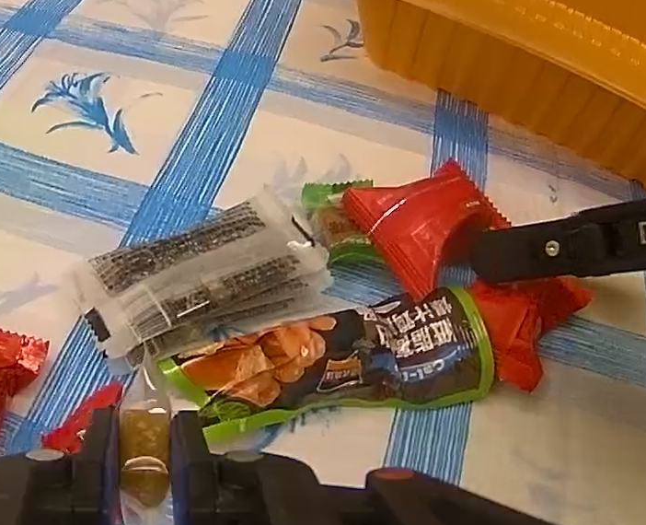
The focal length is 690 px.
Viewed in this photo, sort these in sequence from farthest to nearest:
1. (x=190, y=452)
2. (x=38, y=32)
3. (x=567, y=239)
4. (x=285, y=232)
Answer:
(x=38, y=32) > (x=285, y=232) > (x=567, y=239) > (x=190, y=452)

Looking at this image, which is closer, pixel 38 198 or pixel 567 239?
pixel 567 239

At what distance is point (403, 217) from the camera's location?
260 mm

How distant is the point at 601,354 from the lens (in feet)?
0.90

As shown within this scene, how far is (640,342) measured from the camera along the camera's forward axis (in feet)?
0.93

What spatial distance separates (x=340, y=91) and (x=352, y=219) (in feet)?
0.35

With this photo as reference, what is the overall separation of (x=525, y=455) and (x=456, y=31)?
0.19 m

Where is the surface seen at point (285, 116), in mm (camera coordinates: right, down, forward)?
(-17, -70, 326)

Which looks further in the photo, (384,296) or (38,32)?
(38,32)

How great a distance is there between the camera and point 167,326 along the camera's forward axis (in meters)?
0.22

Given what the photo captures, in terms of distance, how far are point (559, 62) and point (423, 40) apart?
0.07 m

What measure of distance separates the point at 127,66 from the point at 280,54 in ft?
0.27

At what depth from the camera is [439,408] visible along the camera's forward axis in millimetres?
244

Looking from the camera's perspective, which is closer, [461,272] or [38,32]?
[461,272]

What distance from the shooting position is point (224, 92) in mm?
328

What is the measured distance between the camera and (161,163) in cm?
29.0

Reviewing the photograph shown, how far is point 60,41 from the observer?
331 mm

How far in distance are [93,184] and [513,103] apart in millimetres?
215

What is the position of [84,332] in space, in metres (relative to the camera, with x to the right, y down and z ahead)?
(-0.084, 0.025, 0.231)

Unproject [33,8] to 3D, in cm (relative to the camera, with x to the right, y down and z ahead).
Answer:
(-15.8, -14.6, 34.6)

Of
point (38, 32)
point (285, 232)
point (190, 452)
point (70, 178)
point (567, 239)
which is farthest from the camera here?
point (38, 32)

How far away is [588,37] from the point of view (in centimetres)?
43.7

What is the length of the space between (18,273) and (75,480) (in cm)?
16.5
